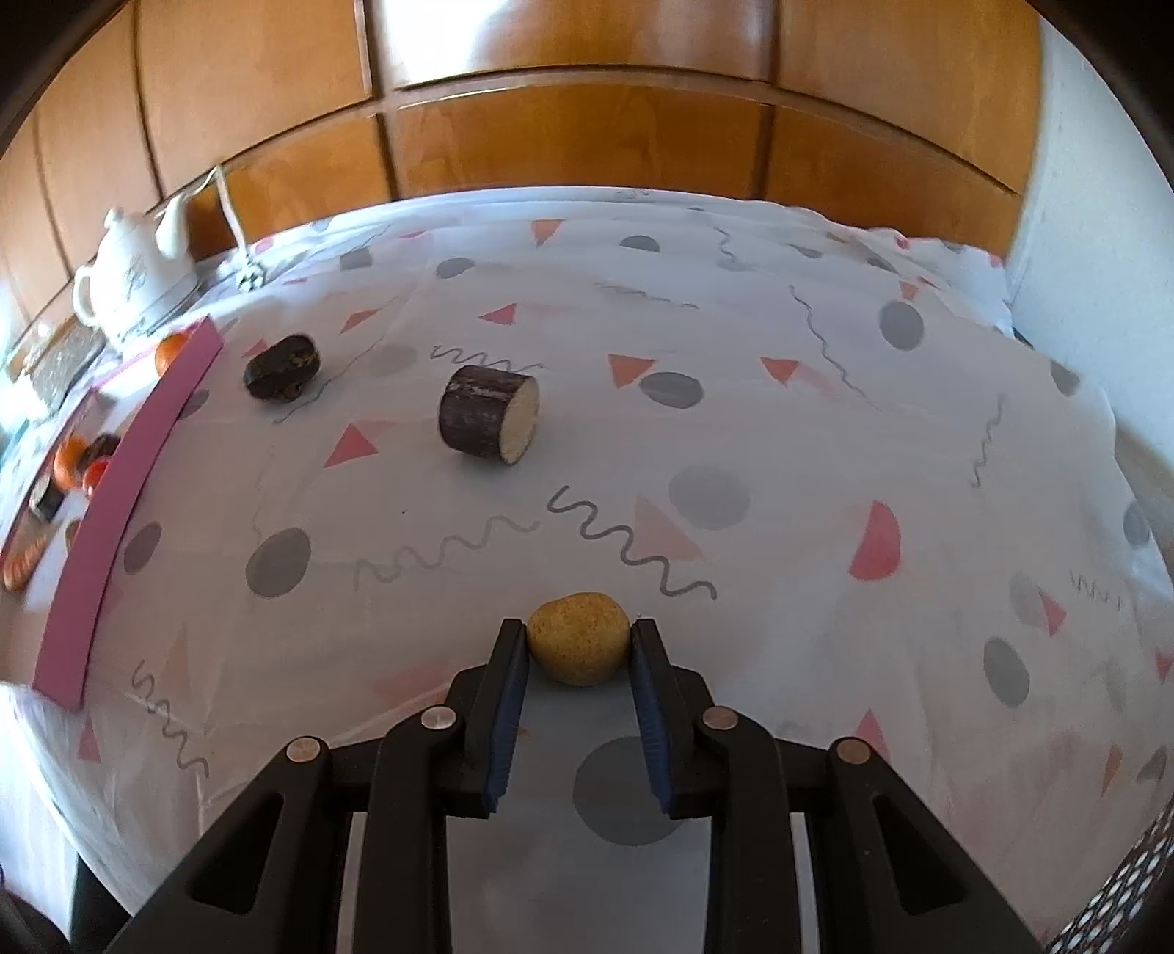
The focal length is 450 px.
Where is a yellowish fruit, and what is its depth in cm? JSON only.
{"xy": [577, 637], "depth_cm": 10.8}
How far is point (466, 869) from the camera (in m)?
0.086
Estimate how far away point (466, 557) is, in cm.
14.9
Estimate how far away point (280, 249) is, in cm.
38.0
